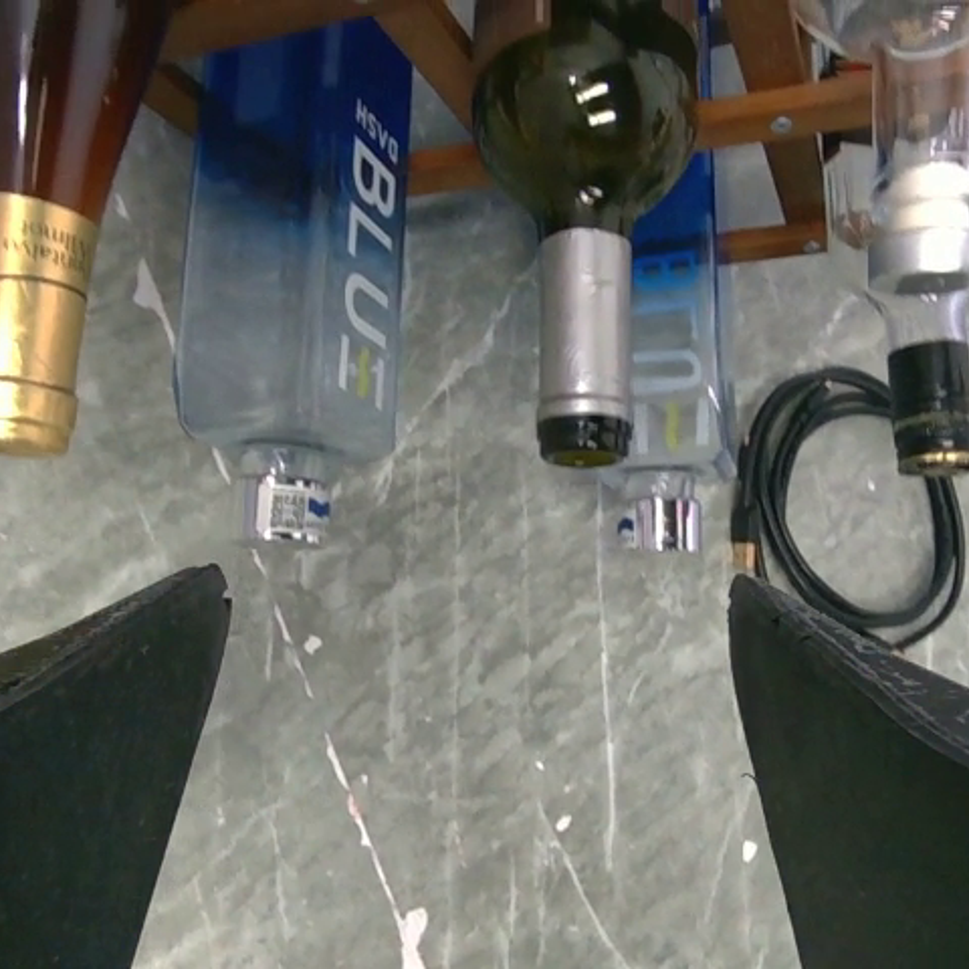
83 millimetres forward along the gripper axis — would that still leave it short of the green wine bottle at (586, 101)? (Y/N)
Y.
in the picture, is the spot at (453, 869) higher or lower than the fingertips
Lower.
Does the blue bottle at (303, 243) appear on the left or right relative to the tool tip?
Left.
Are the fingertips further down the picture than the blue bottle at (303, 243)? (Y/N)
Y.
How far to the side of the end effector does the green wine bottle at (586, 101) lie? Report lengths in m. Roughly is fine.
Right by 0.03 metres.
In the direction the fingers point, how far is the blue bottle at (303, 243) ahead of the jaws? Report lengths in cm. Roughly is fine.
17 centimetres.
